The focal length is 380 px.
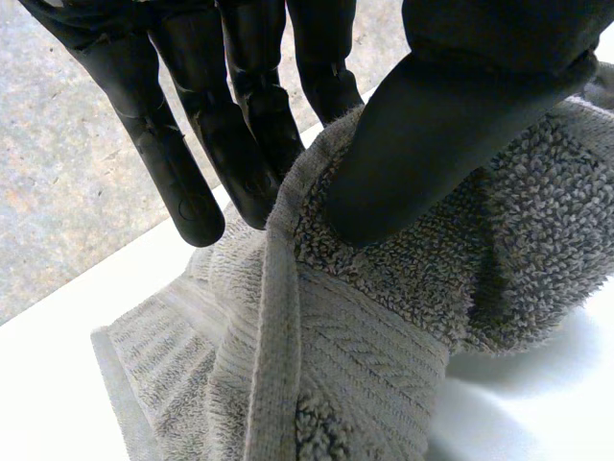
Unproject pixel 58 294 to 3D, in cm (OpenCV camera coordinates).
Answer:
(-41.1, 10.0, 61.4)

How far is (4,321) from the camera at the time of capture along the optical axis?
61.2 cm

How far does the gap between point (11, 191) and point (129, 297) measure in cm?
26.8

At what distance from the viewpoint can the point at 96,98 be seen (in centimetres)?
62.0

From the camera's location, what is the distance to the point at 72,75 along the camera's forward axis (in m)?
0.598

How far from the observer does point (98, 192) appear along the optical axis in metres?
0.645

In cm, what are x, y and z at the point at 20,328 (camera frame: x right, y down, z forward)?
(-43.4, 14.4, 56.4)

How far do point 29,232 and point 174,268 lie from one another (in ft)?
0.866

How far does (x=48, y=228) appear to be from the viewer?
61.9cm

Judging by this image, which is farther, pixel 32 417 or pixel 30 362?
pixel 30 362

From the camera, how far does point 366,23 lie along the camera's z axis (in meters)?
0.830

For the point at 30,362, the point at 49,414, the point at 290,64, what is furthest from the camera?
the point at 290,64

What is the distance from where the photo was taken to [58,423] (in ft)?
1.281

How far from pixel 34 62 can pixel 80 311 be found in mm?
386

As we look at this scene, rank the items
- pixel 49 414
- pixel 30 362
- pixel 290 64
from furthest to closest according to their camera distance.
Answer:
1. pixel 290 64
2. pixel 30 362
3. pixel 49 414

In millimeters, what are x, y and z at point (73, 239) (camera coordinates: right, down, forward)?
(-401, 10, 639)

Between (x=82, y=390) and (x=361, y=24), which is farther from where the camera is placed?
(x=361, y=24)

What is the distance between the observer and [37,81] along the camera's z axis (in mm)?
578

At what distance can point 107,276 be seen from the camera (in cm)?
61.0

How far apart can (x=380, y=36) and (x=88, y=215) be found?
715mm

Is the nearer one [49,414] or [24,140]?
[49,414]

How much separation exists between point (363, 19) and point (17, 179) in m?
0.736

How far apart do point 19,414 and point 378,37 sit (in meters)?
0.914
